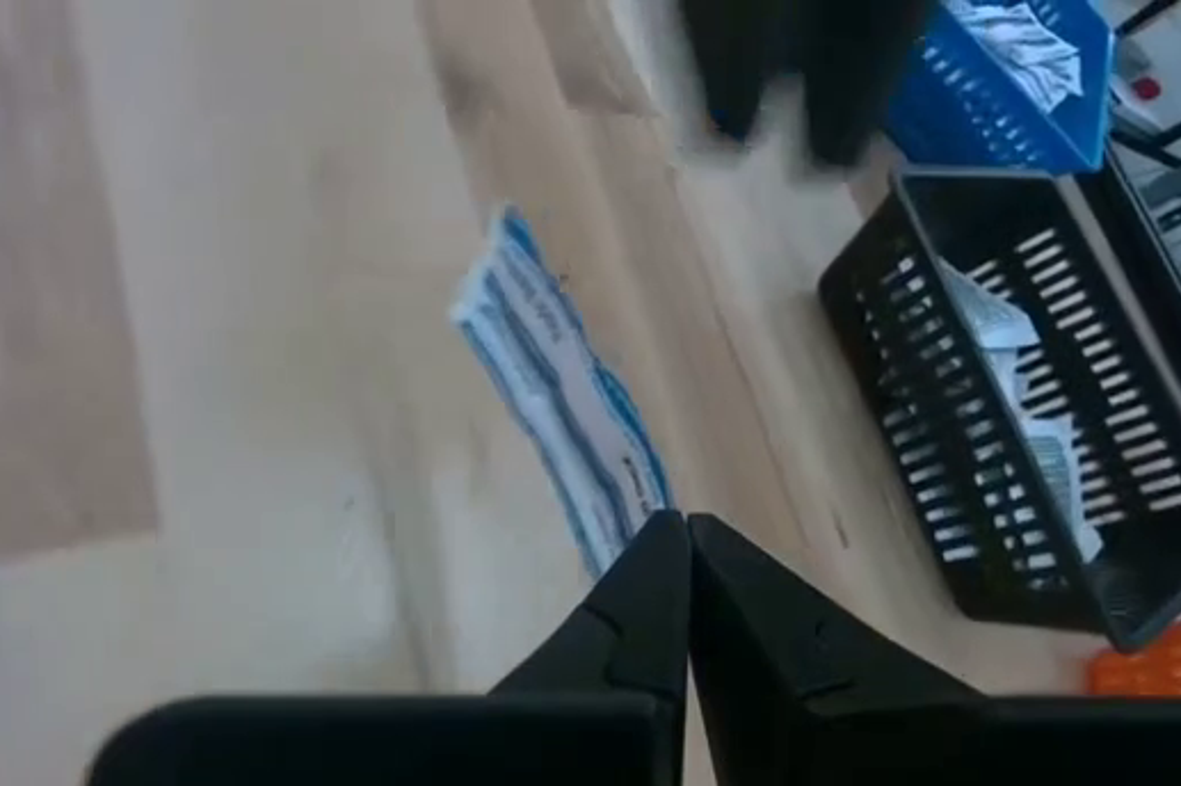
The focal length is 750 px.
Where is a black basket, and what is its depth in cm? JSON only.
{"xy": [987, 220], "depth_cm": 28.7}
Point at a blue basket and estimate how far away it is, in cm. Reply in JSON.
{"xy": [967, 122], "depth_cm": 31.6}
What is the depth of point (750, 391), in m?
0.235
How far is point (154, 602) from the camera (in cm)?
13.7
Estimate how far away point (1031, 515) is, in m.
0.210
